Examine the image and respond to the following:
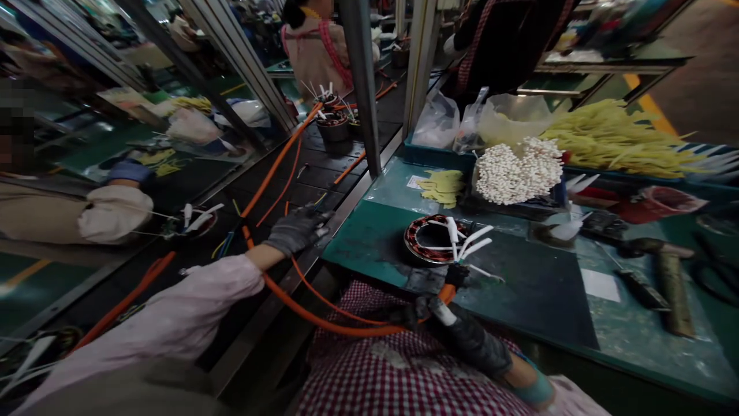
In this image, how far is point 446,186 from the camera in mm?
503

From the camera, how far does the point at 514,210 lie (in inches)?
17.15

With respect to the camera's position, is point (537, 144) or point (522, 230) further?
point (522, 230)

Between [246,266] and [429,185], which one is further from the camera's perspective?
[429,185]

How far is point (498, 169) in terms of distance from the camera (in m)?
0.358

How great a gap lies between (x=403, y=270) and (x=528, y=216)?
34.3 centimetres

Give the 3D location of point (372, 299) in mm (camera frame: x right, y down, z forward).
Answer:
(16, 313, 470)

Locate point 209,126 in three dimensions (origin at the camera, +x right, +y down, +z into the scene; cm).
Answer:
(-60.5, -41.9, 69.5)

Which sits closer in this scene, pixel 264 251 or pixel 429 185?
pixel 264 251

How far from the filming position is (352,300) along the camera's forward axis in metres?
0.465

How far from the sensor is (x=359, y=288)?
1.591 feet

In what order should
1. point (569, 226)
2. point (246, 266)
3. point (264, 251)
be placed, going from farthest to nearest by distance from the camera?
point (569, 226)
point (264, 251)
point (246, 266)

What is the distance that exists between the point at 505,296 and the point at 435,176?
1.326 ft

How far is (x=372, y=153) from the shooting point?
0.464 meters

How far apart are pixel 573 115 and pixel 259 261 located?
2.581 ft

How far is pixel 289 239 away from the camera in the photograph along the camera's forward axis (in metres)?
0.353

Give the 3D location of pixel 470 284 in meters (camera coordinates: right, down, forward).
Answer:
(0.204, 0.196, 0.353)

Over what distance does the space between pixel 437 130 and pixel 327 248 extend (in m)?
0.586

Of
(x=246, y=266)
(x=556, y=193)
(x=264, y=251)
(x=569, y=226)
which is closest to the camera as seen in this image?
(x=246, y=266)

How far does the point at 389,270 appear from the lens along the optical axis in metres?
0.389

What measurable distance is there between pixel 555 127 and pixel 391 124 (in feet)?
1.668

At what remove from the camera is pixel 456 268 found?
276 millimetres

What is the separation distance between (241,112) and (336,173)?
19.24 inches
